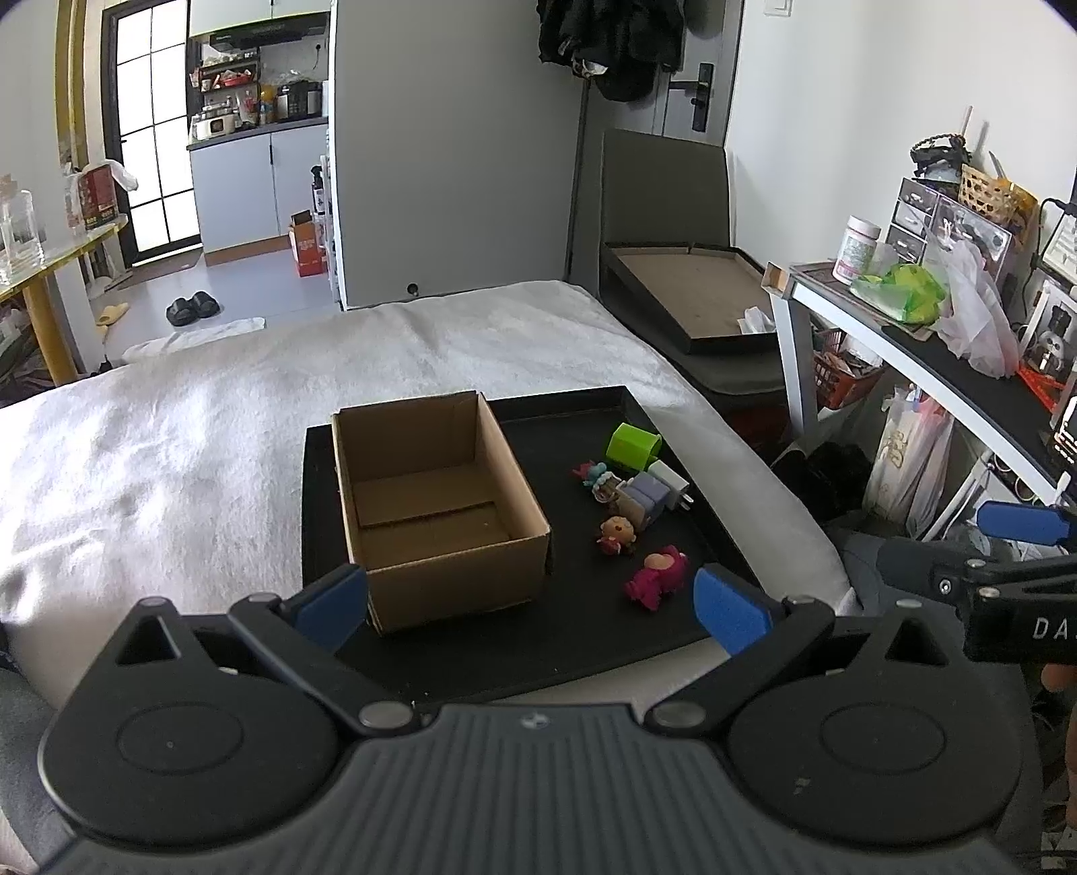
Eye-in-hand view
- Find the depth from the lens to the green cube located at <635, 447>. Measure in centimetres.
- The distance from the camera to the green cube located at <635, 447> is 53.2 centimetres.
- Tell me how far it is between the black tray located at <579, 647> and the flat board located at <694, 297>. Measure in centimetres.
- distance from the black tray located at <579, 647> to the flat board located at <694, 297> is roughly 77.6 centimetres
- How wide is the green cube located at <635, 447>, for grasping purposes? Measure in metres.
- The real width of the green cube located at <635, 447> is roughly 0.055 metres.
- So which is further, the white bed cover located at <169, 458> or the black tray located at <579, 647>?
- Comparing how far the white bed cover located at <169, 458> and the black tray located at <579, 647> are from the camera, the farther is the white bed cover.
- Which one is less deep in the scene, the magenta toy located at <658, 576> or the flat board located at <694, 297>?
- Of the magenta toy located at <658, 576> and the flat board located at <694, 297>, the one in front from the camera's view is the magenta toy.
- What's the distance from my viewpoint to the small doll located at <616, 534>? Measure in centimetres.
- From where the picture was taken, the small doll located at <616, 534> is about 46.6 centimetres away.
